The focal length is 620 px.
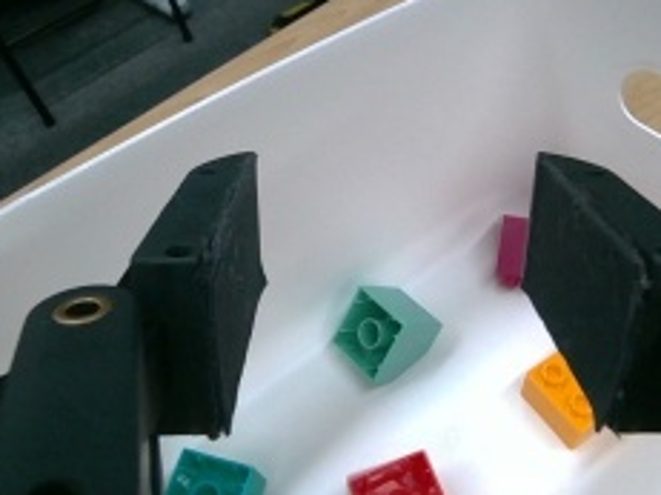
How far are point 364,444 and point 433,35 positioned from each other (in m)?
0.170

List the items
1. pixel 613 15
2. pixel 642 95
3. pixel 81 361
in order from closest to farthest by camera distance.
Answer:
pixel 81 361 < pixel 613 15 < pixel 642 95

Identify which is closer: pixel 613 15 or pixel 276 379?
pixel 613 15

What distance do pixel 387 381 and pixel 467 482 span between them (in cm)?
5.4

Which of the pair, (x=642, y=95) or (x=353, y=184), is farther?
(x=642, y=95)

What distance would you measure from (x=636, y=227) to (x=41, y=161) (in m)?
1.588

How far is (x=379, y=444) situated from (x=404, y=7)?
177mm

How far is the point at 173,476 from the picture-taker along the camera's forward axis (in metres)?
0.249

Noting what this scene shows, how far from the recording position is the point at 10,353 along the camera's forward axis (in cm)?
18.2

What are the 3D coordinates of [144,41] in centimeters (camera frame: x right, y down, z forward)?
(-52.7, -58.6, 176.5)

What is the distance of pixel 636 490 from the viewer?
0.242 meters

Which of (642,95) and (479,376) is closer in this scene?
(479,376)

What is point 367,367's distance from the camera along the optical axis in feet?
0.923

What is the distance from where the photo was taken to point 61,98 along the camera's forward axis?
64.34 inches

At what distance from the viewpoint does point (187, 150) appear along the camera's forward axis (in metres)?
0.197

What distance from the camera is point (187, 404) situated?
8.7 cm

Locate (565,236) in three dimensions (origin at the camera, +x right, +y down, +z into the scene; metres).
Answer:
(0.039, -0.002, 0.101)

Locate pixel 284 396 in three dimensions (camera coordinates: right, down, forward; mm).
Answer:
(-20, 67, 284)

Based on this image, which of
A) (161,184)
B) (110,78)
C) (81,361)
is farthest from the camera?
(110,78)

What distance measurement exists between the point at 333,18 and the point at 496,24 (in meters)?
0.269

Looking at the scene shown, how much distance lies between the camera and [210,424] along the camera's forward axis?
0.291 feet

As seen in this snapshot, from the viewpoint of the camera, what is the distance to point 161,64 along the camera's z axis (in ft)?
5.519

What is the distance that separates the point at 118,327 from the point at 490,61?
227mm
